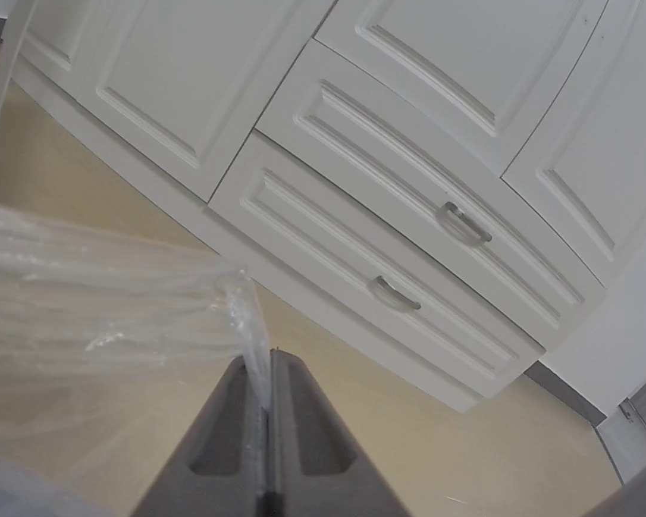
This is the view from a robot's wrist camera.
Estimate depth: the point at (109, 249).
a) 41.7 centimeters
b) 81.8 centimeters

a

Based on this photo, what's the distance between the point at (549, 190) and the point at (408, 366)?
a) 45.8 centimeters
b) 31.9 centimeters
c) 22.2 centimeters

a

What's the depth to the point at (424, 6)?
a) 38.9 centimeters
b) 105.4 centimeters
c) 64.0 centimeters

a

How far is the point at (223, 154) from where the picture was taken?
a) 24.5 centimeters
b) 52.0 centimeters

b

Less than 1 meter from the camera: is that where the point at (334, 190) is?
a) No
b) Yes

b

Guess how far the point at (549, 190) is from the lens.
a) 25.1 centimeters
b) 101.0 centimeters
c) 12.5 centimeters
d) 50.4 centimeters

d

